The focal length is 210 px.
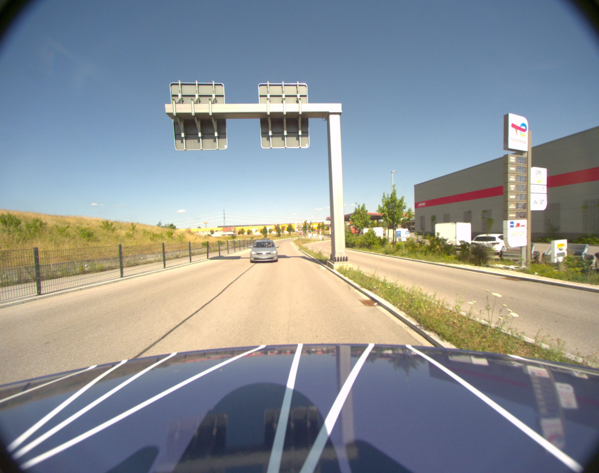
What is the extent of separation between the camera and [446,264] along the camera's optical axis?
10.2 m

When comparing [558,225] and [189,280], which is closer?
[189,280]

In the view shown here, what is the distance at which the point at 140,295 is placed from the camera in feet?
21.0

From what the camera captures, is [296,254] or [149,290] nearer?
[149,290]

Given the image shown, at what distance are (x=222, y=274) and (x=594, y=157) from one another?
2809 cm

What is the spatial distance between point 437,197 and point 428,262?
25.7m

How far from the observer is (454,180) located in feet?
93.5

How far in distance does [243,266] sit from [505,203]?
12.8 metres

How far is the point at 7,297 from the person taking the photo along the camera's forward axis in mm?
6874

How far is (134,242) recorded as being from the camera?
2290cm

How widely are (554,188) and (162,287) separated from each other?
30042mm

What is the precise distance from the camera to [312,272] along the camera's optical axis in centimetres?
998

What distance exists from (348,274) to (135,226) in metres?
30.9

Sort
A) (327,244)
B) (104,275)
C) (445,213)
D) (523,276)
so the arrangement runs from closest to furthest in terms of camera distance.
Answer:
1. (523,276)
2. (104,275)
3. (445,213)
4. (327,244)

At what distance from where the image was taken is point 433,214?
107 ft

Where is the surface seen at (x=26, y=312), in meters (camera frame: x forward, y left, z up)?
(5.07, 6.61, -1.77)

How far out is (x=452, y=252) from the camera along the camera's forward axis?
11.9m

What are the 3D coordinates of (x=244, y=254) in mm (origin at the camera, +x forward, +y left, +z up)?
(21557, 5740, -1615)

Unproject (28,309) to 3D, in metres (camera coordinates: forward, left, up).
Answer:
(5.32, 6.88, -1.79)

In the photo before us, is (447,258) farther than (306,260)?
No

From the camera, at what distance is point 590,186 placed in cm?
1642

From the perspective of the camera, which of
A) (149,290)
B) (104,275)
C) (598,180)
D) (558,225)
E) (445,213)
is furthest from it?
(445,213)

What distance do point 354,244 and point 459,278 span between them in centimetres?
1573
